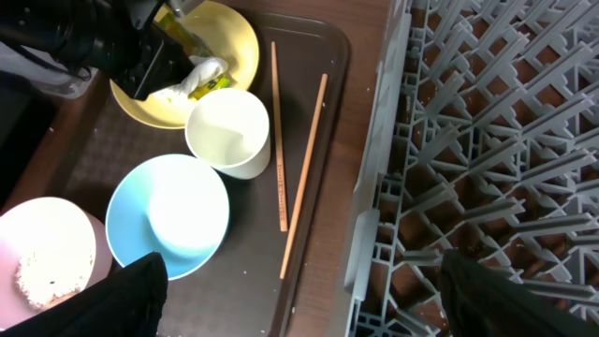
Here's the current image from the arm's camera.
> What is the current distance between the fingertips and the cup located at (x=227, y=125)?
10.2 inches
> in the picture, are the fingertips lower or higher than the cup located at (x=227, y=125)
lower
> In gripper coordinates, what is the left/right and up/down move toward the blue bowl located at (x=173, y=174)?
5.2 inches to the left, 2.8 inches down
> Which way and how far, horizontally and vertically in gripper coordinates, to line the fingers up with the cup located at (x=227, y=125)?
3.0 inches to the left, 1.0 inches down
